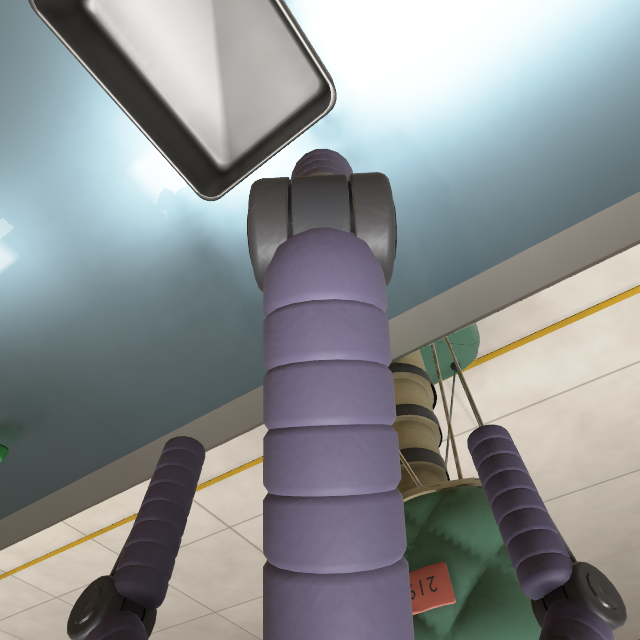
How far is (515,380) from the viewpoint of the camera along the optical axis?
1533mm

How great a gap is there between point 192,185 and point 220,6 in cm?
10.4

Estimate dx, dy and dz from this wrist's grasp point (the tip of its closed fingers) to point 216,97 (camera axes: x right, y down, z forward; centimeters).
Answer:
(-7.0, -15.8, 14.9)

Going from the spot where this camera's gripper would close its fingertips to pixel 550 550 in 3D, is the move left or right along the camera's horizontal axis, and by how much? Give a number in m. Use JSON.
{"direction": "right", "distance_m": 0.053}

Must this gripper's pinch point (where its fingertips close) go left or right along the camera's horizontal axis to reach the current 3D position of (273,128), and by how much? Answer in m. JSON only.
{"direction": "left", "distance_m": 0.034}

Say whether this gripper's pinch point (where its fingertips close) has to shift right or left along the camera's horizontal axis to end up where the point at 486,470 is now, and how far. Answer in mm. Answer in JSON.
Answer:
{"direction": "right", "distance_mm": 46}

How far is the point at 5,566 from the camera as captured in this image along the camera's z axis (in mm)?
2197

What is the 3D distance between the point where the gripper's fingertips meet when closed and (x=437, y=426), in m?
0.80

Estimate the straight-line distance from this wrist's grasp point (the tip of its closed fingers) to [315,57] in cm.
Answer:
17.7

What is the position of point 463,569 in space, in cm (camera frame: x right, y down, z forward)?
(15.7, 27.3, 48.2)

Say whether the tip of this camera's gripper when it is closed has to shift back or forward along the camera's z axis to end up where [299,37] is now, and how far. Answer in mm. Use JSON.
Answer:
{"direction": "forward", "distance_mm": 88}

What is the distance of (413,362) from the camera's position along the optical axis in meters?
0.98

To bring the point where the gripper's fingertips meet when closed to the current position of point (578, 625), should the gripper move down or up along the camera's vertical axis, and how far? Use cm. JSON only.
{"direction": "down", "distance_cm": 4.9}

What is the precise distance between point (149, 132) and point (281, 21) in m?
0.10

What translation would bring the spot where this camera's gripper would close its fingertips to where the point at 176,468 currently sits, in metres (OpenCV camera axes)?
(-0.047, 0.029, 0.002)

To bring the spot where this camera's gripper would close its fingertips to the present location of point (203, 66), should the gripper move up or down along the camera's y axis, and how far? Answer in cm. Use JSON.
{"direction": "up", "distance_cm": 17.2}

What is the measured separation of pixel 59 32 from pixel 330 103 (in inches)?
5.46

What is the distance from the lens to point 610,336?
1430 mm

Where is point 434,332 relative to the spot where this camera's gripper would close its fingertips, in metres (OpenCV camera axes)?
(0.104, -0.004, 0.283)

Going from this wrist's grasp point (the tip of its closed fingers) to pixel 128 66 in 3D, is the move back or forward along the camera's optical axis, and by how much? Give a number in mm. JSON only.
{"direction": "forward", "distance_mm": 136}
